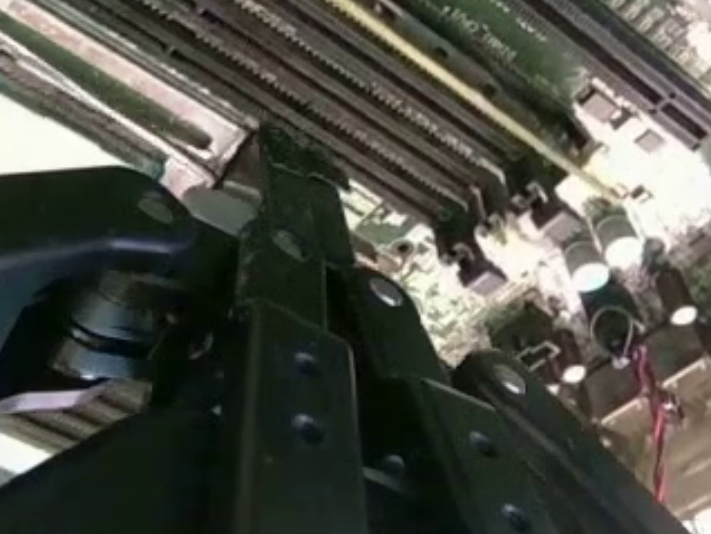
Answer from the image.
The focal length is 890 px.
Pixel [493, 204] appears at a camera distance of 18.8 cm.
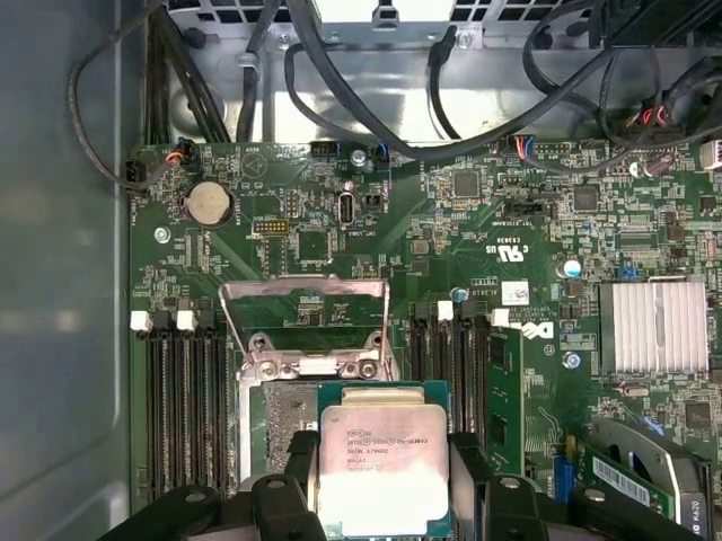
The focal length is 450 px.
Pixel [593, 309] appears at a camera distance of 21.5 cm.
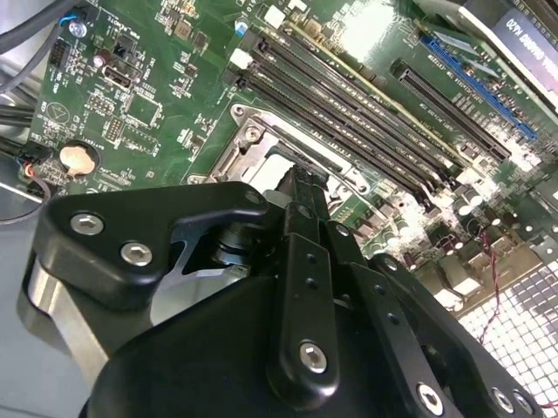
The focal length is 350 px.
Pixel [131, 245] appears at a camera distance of 7.2 cm.
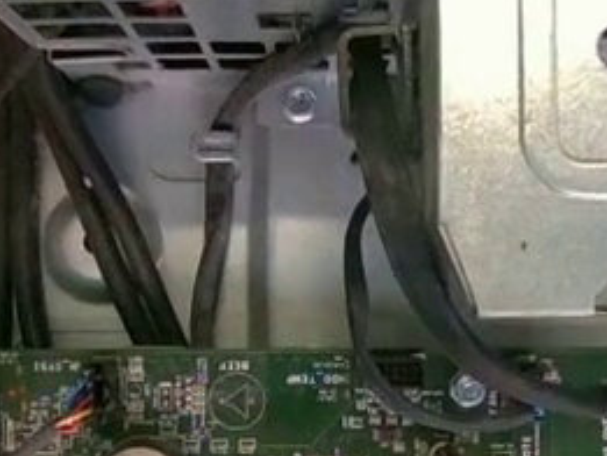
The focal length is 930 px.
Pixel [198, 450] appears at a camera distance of 20.1 cm.
